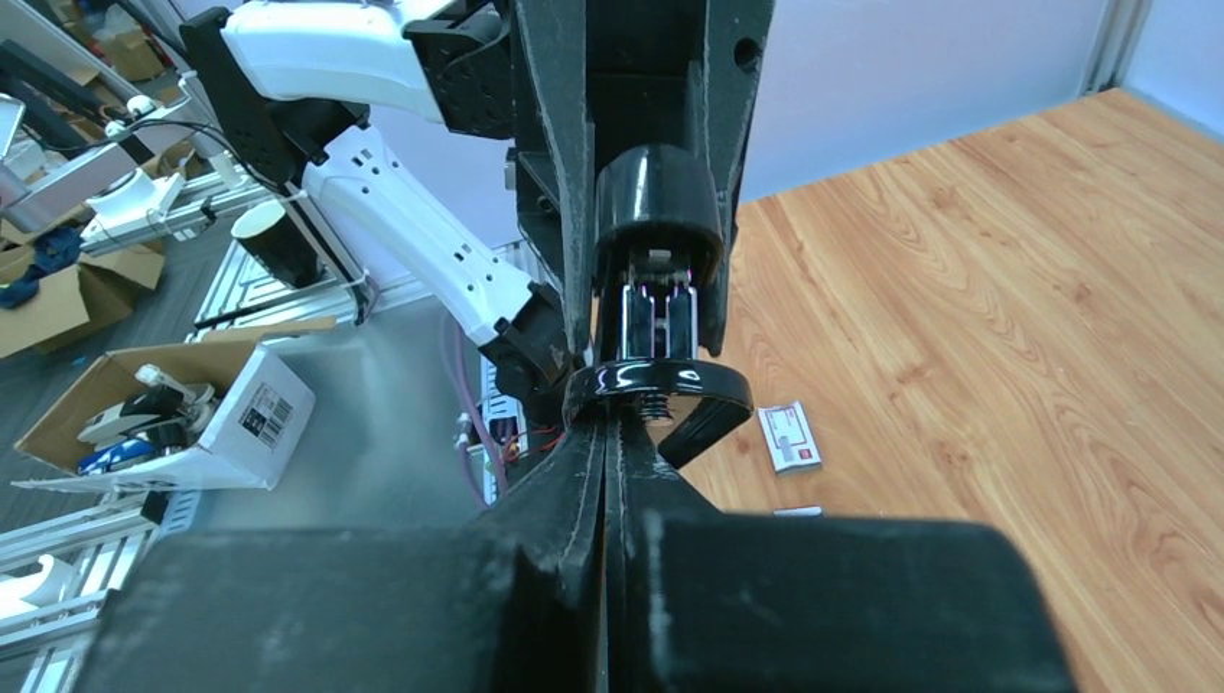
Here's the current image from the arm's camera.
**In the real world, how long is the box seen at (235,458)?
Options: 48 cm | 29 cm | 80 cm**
29 cm

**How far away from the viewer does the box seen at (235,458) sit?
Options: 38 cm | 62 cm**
62 cm

